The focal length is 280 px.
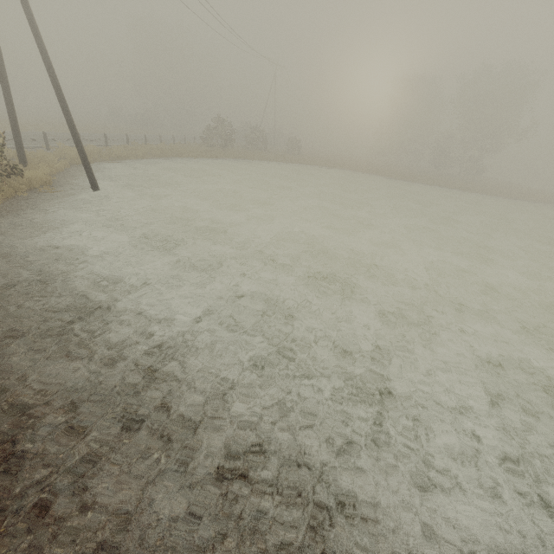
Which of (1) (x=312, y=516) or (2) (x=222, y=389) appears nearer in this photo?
(1) (x=312, y=516)

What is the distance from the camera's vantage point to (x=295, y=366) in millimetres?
4617

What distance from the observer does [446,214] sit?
18969mm

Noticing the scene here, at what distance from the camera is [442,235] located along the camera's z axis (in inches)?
557

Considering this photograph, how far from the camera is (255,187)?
1811 centimetres

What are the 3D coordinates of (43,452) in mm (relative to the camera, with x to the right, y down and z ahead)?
(-2464, 1851, 2926)

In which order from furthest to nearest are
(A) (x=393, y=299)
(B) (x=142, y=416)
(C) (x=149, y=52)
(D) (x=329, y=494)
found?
(C) (x=149, y=52) > (A) (x=393, y=299) > (B) (x=142, y=416) > (D) (x=329, y=494)

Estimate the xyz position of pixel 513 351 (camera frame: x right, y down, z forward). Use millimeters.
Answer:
(5222, 1632, 6109)

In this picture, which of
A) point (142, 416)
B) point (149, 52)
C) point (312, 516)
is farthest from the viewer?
point (149, 52)

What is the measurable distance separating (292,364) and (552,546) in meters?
3.45

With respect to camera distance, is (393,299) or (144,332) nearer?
(144,332)

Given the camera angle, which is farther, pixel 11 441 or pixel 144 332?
pixel 144 332

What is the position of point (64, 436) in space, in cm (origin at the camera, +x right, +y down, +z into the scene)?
(-237, 178, 309)

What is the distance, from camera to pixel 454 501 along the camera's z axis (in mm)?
3158

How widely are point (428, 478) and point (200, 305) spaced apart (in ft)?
15.0

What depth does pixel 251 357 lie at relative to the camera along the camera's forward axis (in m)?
4.65

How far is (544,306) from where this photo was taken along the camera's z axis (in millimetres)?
8414

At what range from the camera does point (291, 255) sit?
8.93 meters

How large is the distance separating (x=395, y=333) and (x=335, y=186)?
19304 mm
